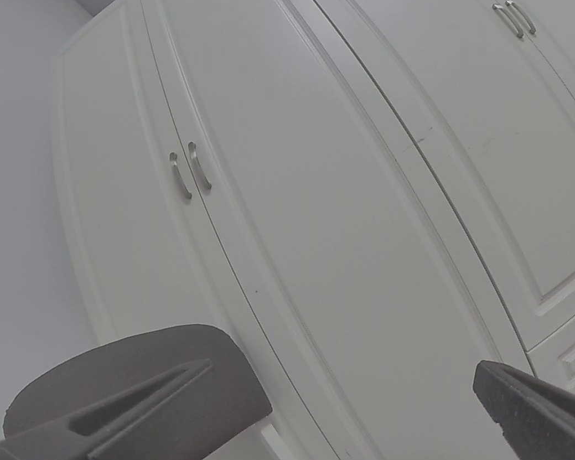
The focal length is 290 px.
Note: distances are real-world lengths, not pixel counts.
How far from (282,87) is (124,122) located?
391 mm

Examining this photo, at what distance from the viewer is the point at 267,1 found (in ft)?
1.88

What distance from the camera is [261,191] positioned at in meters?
0.53

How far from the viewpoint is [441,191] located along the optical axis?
1.464ft

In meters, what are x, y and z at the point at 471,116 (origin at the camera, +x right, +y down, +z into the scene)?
(0.336, -0.216, 0.442)

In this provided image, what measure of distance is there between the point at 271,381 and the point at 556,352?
1.769ft

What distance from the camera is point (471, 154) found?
0.44 meters

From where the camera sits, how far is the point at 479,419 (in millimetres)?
389

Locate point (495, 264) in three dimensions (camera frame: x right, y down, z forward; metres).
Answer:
(0.354, 0.063, 0.411)

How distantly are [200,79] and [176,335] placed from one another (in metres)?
0.51

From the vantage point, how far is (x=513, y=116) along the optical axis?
1.380 ft

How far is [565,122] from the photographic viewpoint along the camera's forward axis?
0.39m

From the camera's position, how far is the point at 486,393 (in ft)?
0.24

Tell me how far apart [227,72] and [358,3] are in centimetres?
32.8

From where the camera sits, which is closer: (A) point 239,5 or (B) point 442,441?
(B) point 442,441

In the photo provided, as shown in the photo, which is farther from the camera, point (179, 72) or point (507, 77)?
point (179, 72)

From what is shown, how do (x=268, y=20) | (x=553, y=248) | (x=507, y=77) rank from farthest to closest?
1. (x=268, y=20)
2. (x=507, y=77)
3. (x=553, y=248)

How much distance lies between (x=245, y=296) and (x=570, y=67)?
2.815 feet

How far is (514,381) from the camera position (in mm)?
61

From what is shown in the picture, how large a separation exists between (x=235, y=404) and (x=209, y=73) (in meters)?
0.64

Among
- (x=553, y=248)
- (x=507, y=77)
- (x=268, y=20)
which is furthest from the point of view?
(x=268, y=20)

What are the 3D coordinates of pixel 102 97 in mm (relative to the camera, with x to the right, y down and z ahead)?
(-495, -335, 663)
